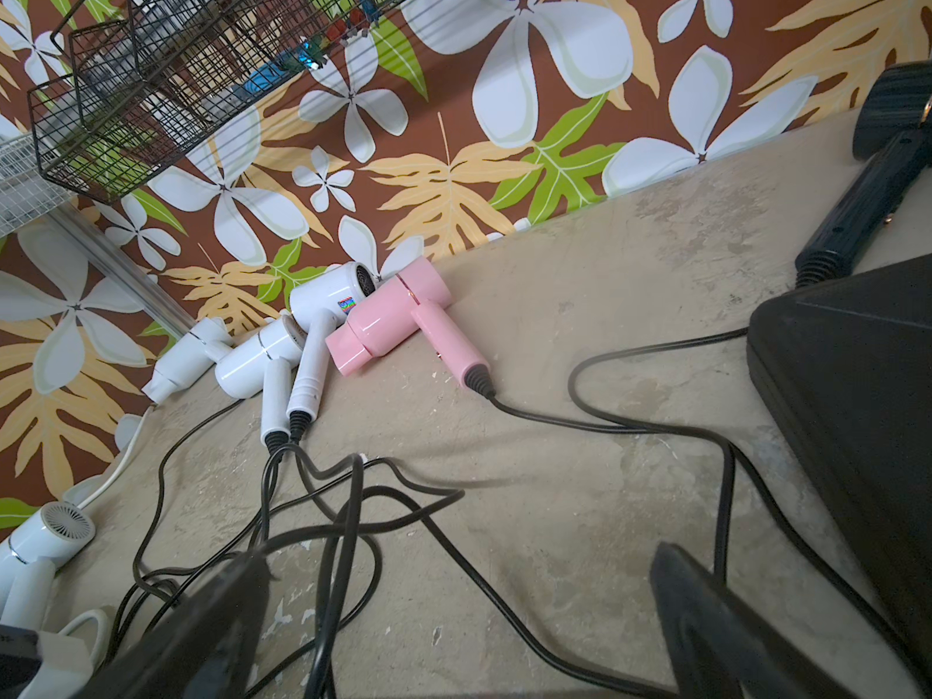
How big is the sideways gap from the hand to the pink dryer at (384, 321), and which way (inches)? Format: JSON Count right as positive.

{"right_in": -3.5}

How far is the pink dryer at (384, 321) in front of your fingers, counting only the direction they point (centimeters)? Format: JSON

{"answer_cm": 35.7}

